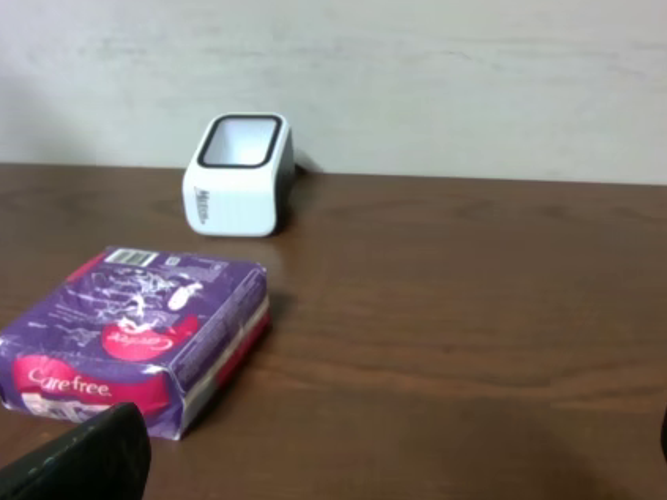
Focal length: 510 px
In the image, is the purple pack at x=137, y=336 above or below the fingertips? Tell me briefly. The purple pack at x=137, y=336 appears above the fingertips in the image.
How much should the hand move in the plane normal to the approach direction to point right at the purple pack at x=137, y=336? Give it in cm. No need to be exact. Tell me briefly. Go 14 cm to the left and 9 cm down.
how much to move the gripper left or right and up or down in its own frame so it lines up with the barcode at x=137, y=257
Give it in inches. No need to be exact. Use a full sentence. It's 7 in to the left and 3 in down in the gripper's frame.
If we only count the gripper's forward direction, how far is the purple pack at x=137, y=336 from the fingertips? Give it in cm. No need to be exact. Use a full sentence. The fingertips would draw even with the purple pack at x=137, y=336 after a forward move of 16 cm.
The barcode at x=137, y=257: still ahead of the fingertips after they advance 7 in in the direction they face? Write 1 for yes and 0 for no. 1
